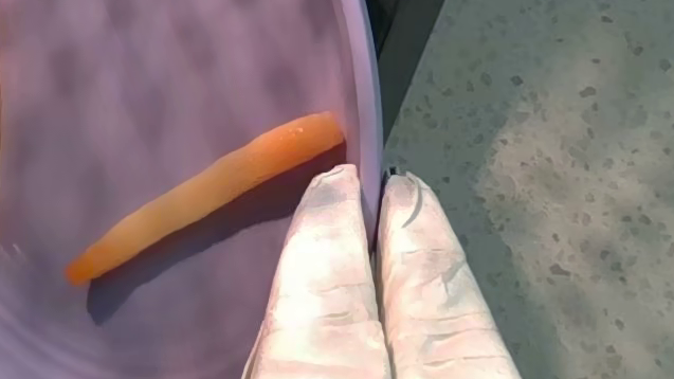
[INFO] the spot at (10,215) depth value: 19.2 cm
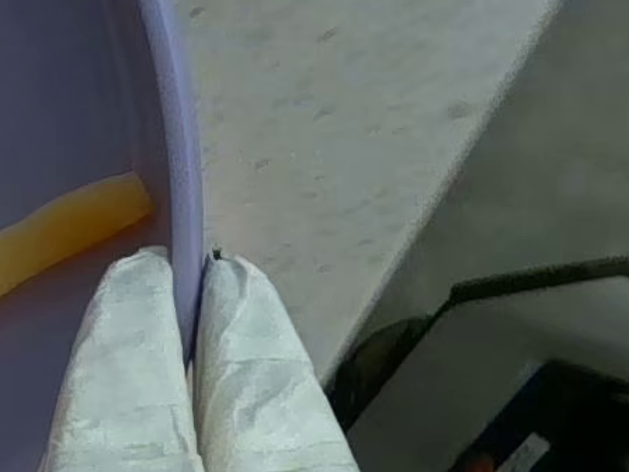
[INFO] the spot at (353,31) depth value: 27.2 cm
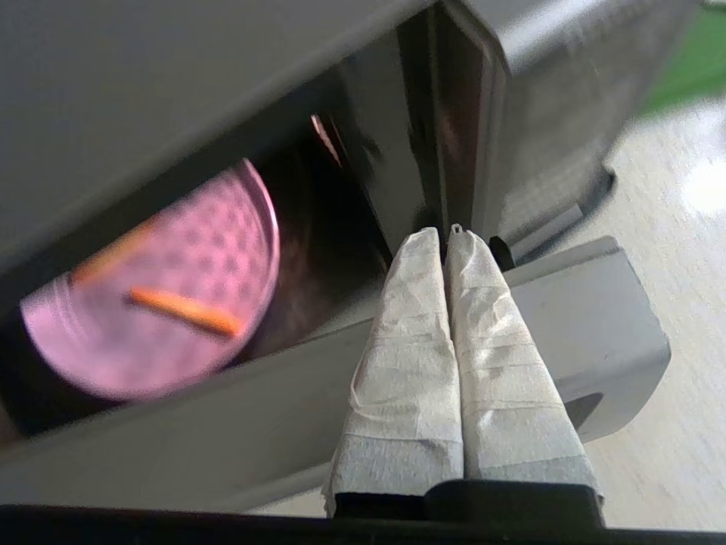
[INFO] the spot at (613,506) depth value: 34.2 cm
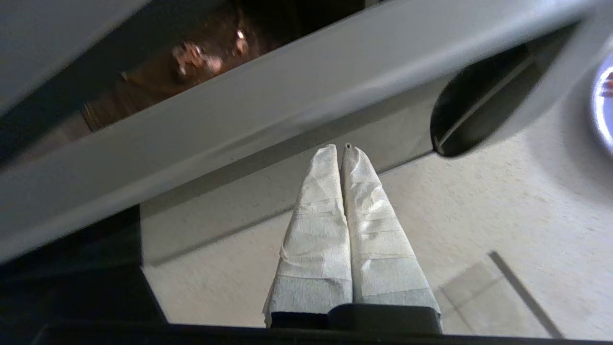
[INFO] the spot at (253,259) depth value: 39.0 cm
